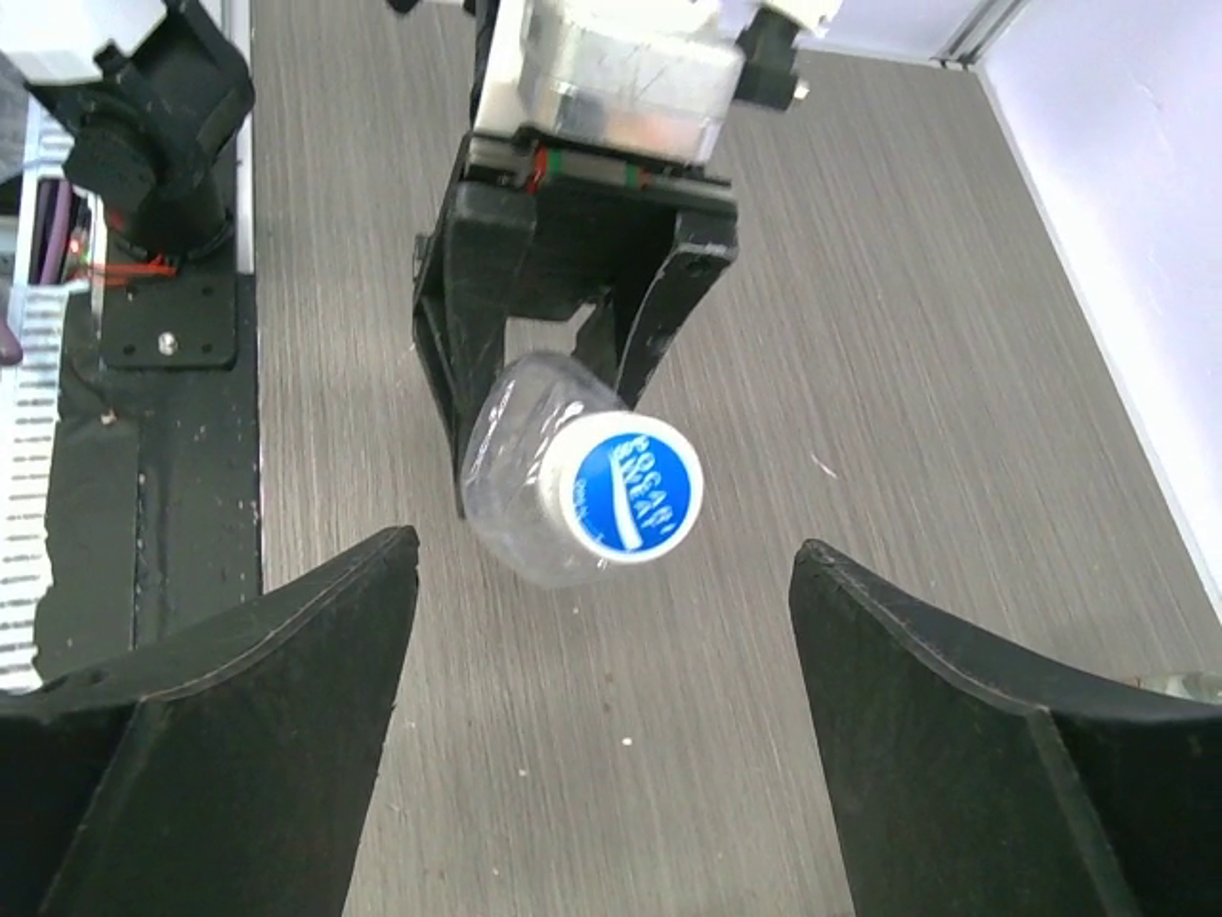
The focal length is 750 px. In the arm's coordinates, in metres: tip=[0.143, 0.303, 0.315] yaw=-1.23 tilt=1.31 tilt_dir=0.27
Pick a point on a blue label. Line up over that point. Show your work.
Blue label: pixel (634, 482)
Spot straight below the gripper: (600, 547)
Offset right in the image ≈ 0.004 m
Offset up in the image ≈ 0.011 m
Image right, in the arm's axes = (cos(yaw), sin(yaw)) = (cos(-1.23), sin(-1.23)) = (0.334, -0.942)
Image up, in the arm's axes = (-sin(yaw), cos(yaw)) = (0.942, 0.334)
Move = offset right × image right + offset up × image up = 0.004 × (0.334, -0.942) + 0.011 × (0.942, 0.334) = (0.012, 0.000) m
Goal = tip + move = (0.143, 0.303) + (0.012, 0.000) = (0.155, 0.303) m
Length of the move = √(0.012² + 0.000²) = 0.012 m
Lined up already (within 0.02 m)? 0.012 < 0.02, so yes
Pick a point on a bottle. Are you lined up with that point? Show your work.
Bottle: pixel (583, 488)
Spot straight below the gripper: (600, 547)
Offset right in the image ≈ -0.005 m
Offset up in the image ≈ 0.010 m
Image right, in the arm's axes = (cos(yaw), sin(yaw)) = (cos(-1.23), sin(-1.23)) = (0.334, -0.942)
Image up, in the arm's axes = (-sin(yaw), cos(yaw)) = (0.942, 0.334)
Move = offset right × image right + offset up × image up = -0.005 × (0.334, -0.942) + 0.010 × (0.942, 0.334) = (0.008, 0.008) m
Goal = tip + move = (0.143, 0.303) + (0.008, 0.008) = (0.151, 0.311) m
Length of the move = √(0.008² + 0.008²) = 0.011 m
Lined up (within 0.02 m)? 0.011 < 0.02, so yes
